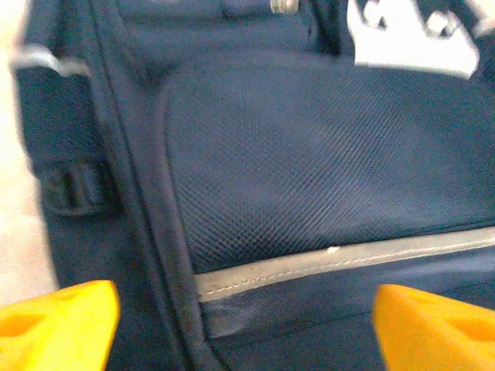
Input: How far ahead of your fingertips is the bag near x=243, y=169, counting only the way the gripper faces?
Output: Approximately 5.3 centimeters
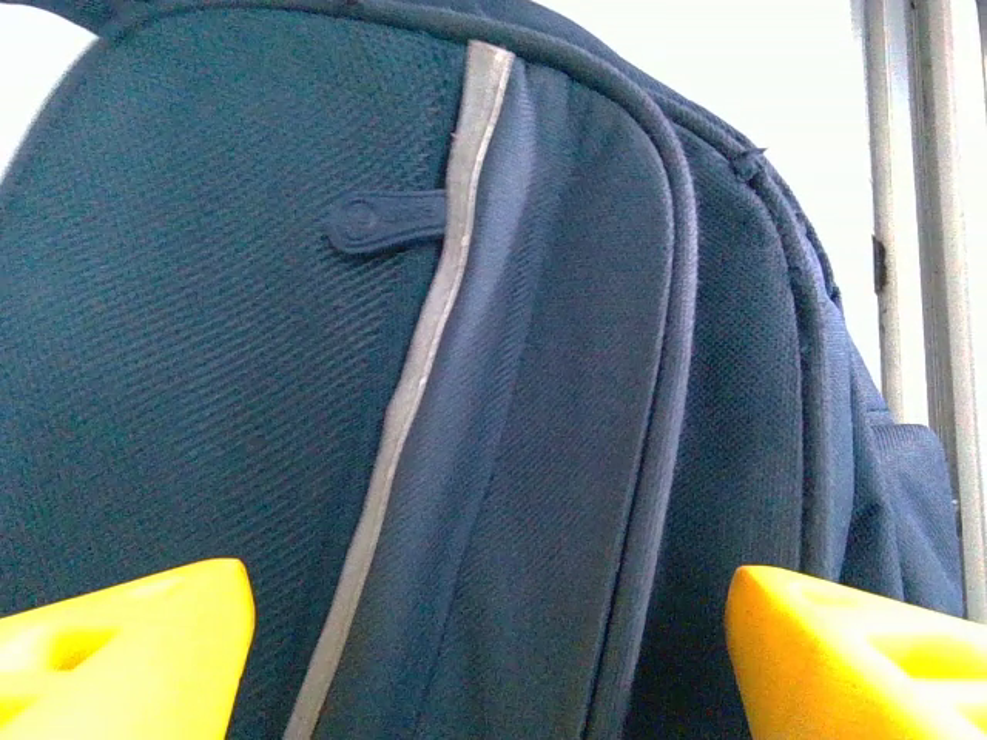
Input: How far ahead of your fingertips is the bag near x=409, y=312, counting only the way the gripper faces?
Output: Approximately 4.1 centimeters
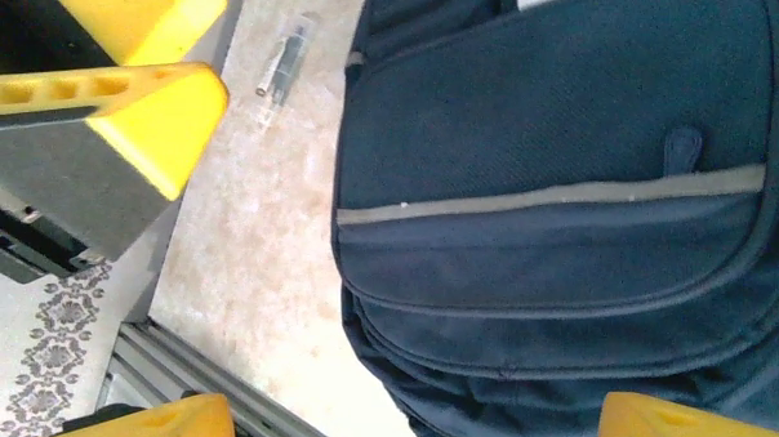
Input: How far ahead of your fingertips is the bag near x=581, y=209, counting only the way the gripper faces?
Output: Approximately 12.7 centimeters
